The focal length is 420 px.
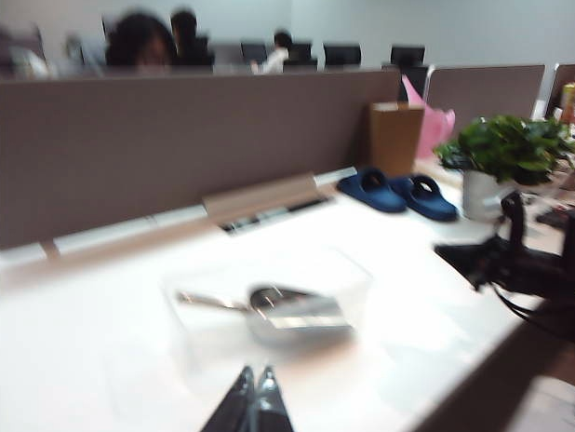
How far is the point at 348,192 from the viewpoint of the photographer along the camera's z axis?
1.195 metres

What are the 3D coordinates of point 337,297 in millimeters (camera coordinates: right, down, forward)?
(78, 127, 654)

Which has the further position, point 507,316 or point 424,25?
point 424,25

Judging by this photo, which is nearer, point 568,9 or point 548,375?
point 548,375

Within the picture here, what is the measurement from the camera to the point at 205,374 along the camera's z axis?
555mm

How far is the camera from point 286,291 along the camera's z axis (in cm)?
65.9

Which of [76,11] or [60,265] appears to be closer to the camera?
[60,265]

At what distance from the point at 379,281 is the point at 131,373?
1.457 feet

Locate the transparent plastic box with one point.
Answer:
(356, 284)

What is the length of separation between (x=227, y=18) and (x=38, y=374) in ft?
14.732

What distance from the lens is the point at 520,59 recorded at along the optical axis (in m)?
3.248

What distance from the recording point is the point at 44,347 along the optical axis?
57.8 cm

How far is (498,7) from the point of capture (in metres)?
3.274

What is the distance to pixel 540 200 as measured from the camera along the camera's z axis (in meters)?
1.148

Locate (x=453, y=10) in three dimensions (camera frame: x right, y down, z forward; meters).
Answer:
(1.407, -1.737, 3.549)

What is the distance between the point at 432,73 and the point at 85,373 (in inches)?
56.88

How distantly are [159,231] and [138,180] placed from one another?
0.404 ft

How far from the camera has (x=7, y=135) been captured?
677 mm
